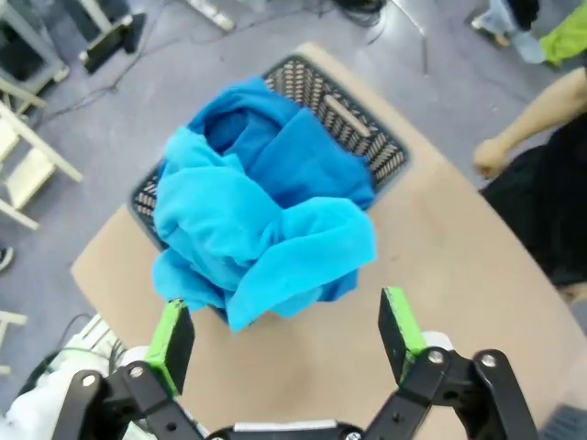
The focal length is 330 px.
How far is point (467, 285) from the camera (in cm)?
48.8
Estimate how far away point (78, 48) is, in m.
1.538
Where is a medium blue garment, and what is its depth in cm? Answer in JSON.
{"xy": [243, 256], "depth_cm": 29.1}
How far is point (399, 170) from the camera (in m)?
0.393
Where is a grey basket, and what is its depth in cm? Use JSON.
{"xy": [294, 78], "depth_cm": 44.3}
